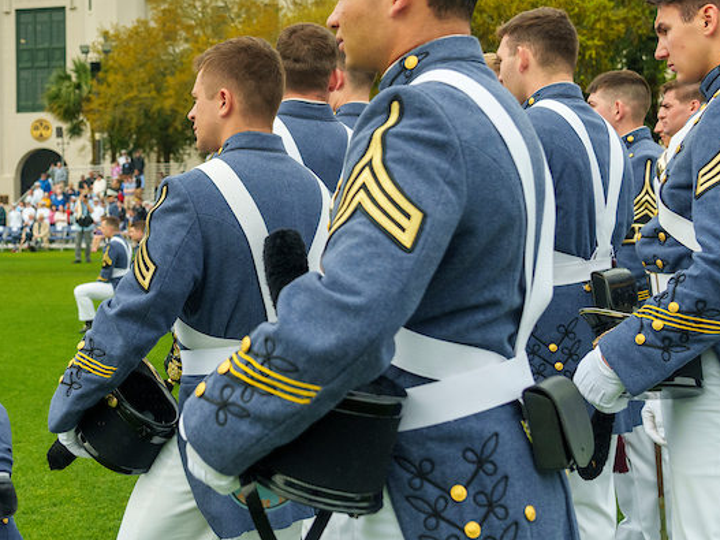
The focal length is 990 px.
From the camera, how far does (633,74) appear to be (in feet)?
19.0

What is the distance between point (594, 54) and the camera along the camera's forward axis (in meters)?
26.1

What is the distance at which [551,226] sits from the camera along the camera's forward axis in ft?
7.08

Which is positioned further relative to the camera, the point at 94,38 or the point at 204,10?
the point at 94,38

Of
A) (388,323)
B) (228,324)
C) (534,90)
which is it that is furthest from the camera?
(534,90)

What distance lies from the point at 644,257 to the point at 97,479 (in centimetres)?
432

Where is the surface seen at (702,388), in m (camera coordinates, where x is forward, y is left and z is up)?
(3.21, -1.01, -0.34)

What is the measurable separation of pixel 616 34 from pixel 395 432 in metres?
25.7

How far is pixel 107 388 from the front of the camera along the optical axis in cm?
285

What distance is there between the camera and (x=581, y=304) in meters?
3.96

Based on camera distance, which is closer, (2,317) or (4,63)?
(2,317)

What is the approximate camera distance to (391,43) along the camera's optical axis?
85.6 inches

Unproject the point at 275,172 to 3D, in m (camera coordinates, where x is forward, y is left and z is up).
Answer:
(3.06, 0.27, 0.30)

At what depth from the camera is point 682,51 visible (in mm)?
3492

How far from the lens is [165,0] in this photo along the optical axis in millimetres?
44622

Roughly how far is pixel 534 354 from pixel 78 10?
5607 centimetres

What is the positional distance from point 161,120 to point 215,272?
41459mm

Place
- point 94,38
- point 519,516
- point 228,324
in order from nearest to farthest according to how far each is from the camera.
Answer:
point 519,516 → point 228,324 → point 94,38

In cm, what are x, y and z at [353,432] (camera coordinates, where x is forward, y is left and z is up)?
(191, 2, -30)

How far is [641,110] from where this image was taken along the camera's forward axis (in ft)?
18.6

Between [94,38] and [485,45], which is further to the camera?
[94,38]

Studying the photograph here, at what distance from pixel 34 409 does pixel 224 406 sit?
23.3 ft

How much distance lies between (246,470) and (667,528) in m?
4.04
